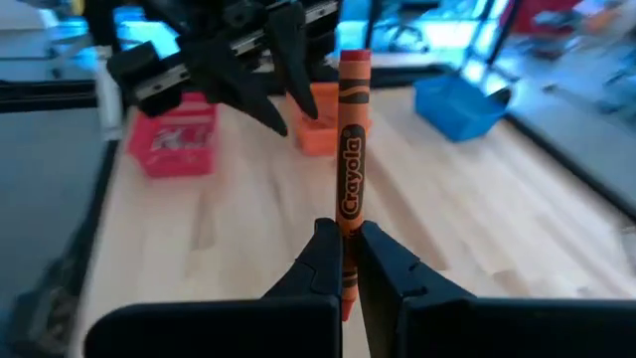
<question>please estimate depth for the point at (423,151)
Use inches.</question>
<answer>22.4 inches</answer>
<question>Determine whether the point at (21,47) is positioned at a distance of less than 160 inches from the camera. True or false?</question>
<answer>true</answer>
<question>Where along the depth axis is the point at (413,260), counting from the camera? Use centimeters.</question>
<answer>7.5 centimeters</answer>
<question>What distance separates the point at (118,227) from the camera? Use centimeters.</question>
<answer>39.4 centimeters</answer>
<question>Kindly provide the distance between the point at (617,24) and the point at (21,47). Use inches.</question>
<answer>238.1 inches</answer>
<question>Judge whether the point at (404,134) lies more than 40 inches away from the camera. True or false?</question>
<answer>false</answer>
